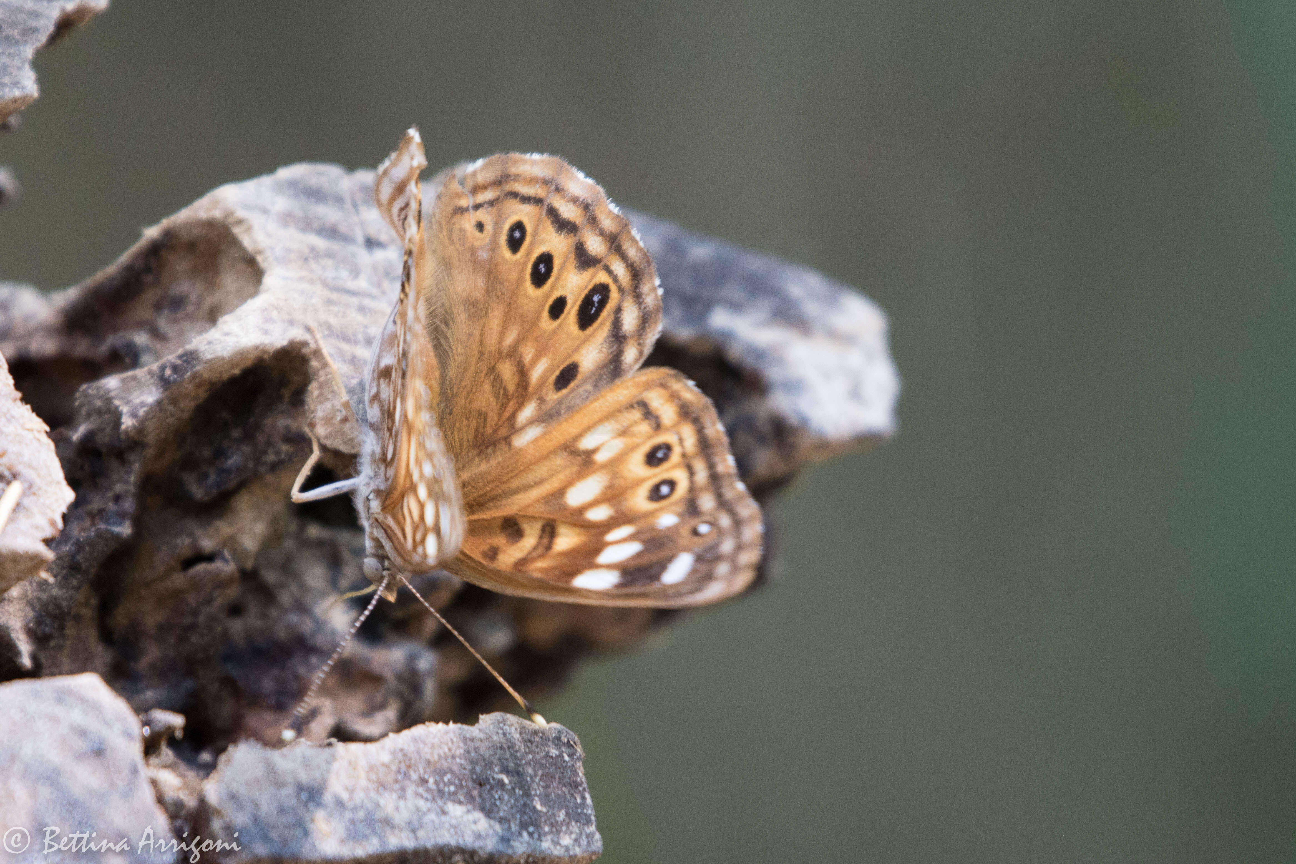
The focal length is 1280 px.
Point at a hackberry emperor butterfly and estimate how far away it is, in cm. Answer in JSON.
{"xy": [537, 404], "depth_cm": 8.7}
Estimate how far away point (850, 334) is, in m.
0.12
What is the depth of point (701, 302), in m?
0.11
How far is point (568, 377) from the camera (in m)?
0.09
